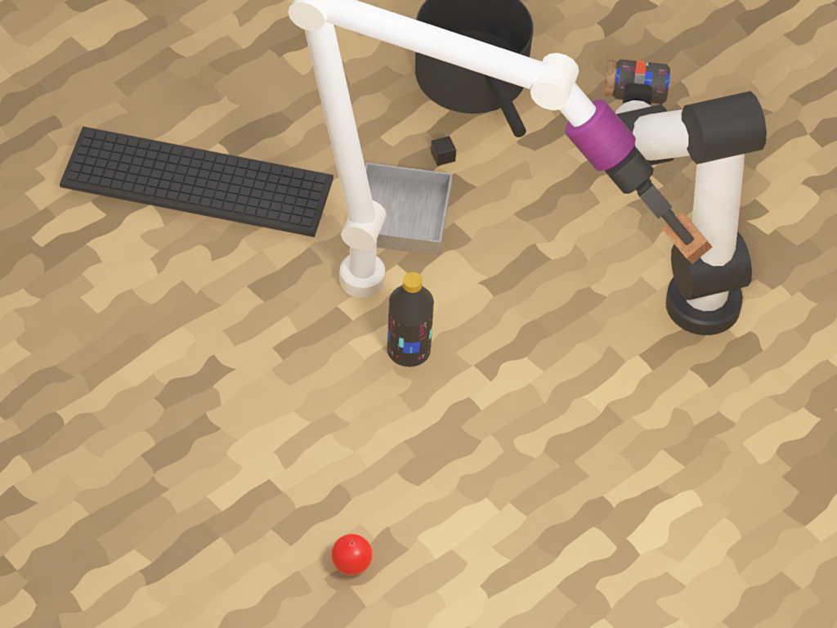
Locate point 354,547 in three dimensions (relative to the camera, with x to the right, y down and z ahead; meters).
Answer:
(-0.095, 0.344, 3.805)

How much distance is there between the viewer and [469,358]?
13.428 ft

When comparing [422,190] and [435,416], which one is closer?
[435,416]

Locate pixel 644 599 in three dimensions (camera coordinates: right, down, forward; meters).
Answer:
(0.335, 0.424, 3.834)

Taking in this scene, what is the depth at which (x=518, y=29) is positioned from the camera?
175.49 inches

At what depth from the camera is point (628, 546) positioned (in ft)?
12.762

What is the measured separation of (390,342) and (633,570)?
1.755ft

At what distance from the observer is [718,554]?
3.887 meters

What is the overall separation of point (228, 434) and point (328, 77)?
591mm

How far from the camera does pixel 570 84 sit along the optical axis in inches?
146.01

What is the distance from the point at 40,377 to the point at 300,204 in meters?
0.529

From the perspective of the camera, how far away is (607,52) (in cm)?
450.7

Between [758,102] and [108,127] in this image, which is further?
[108,127]

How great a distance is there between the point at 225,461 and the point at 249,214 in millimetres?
478

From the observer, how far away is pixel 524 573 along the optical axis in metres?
3.854

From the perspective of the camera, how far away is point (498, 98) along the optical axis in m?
4.267

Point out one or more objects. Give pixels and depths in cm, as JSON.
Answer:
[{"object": "keyboard", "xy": [197, 181], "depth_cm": 427.2}, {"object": "pot", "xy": [465, 83], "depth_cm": 434.8}]

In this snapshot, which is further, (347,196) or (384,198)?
(384,198)
